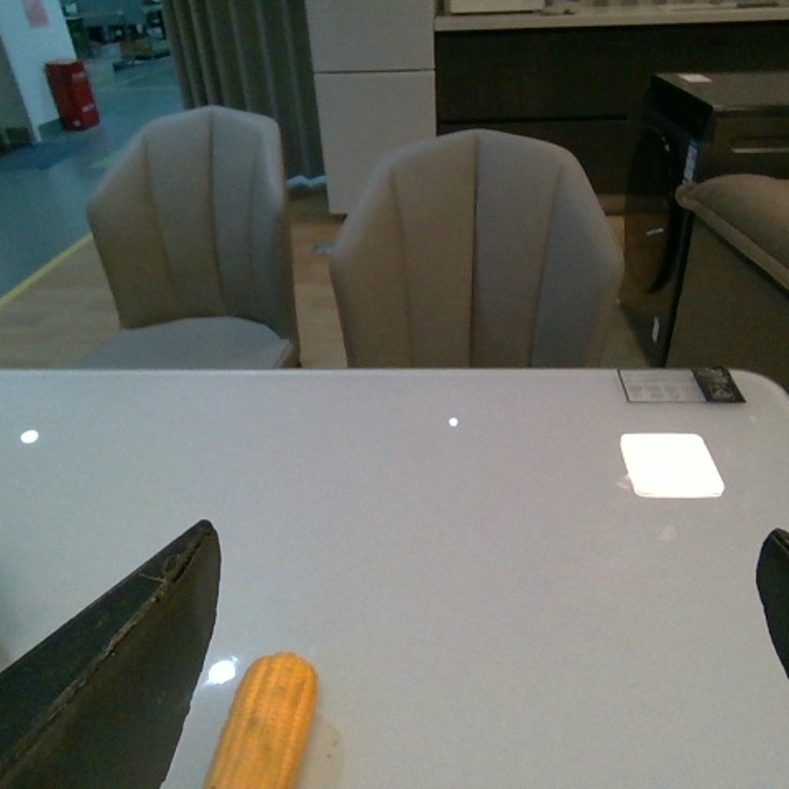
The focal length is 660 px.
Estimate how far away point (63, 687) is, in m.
0.066
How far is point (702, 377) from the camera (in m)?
0.816
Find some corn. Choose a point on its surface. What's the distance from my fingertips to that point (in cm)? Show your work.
Where the fingertips would meet: pixel (485, 549), depth ≈ 10.0 cm
Corn: pixel (260, 748), depth ≈ 36.6 cm
Ahead = object depth - fingertip depth = 36.6 - 10.0 = 26.6 cm
Right of the fingertips ≈ -10.6 cm
Down from the fingertips ≈ 17.3 cm
Distance = √(ahead² + right² + down²) = √(26.6² + (-10.6)² + 17.3²) = 33.5 cm
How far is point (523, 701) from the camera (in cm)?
44.9
